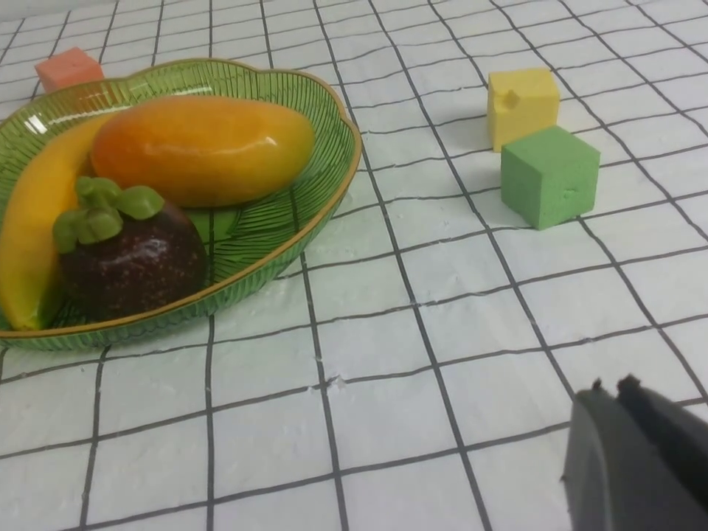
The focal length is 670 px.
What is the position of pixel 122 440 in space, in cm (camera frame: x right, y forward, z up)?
(-9.5, 27.3, -7.2)

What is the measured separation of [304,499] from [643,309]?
0.164 m

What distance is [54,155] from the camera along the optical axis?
36.2 centimetres

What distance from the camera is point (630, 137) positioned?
1.283 ft

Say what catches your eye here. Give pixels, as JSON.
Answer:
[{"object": "fruit-filled green leaf-patterned plate", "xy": [310, 214]}]

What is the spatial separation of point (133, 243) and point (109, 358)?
0.057 meters

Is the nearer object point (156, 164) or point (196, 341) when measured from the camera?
point (196, 341)

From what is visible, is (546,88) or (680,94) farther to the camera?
(680,94)

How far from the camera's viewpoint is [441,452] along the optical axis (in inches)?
9.79

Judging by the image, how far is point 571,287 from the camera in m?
0.305

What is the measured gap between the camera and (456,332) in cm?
29.3

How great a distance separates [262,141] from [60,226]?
110 mm

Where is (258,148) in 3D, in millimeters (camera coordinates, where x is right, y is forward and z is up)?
(-50, 351, 61)

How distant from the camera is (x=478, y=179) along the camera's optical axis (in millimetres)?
379

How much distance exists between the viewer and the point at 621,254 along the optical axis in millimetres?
317

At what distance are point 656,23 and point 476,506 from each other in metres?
0.416

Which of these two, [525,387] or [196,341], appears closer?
[525,387]

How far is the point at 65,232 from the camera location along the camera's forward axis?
29.4 cm
